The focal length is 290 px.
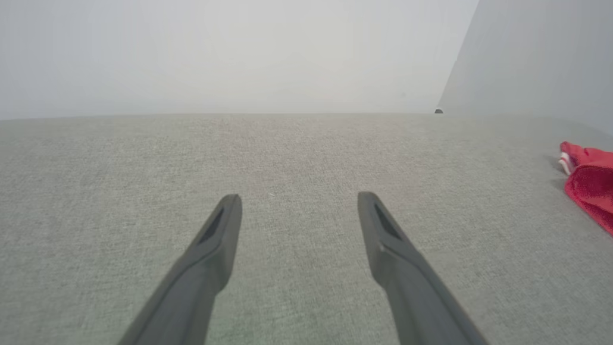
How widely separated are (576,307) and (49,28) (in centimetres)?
65.8

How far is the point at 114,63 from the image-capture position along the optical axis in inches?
17.50

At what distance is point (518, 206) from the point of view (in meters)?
0.245

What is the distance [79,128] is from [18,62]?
0.266 metres

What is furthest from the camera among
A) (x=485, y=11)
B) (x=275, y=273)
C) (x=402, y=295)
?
(x=485, y=11)

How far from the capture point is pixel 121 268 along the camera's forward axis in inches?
6.45

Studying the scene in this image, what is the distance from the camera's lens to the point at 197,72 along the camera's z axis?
1.609 feet

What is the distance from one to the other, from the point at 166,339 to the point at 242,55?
0.505m

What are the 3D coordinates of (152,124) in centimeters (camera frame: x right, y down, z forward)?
(-16.4, -5.2, 30.1)

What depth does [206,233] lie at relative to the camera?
0.084 metres

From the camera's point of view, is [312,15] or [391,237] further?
[312,15]

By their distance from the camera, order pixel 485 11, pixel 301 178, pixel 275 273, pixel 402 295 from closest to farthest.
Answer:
pixel 402 295, pixel 275 273, pixel 301 178, pixel 485 11

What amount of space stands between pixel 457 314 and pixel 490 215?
0.671 ft

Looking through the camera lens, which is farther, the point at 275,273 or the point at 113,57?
the point at 113,57

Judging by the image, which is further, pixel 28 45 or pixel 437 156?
pixel 28 45

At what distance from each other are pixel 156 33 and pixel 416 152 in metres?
0.429

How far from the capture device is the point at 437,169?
0.893 feet

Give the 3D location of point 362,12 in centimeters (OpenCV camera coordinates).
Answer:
(10.2, -29.3, 50.5)

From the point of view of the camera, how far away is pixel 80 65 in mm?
432

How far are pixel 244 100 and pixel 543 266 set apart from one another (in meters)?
0.491

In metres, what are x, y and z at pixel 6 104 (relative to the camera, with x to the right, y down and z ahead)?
(-0.482, -0.106, 0.430)

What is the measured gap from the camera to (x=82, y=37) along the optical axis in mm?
411

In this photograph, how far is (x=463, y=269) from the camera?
0.190 m
